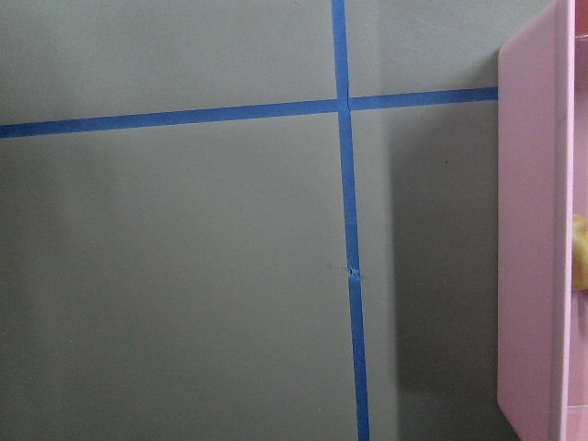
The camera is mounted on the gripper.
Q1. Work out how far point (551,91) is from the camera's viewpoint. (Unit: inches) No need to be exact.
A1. approx. 10in

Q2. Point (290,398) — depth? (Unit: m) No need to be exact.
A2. approx. 0.36m

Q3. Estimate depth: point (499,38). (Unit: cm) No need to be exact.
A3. approx. 32cm

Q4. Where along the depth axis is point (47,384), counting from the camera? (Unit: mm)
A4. approx. 360mm

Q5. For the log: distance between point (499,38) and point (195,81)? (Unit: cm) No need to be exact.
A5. approx. 23cm

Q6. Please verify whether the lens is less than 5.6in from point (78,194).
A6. no

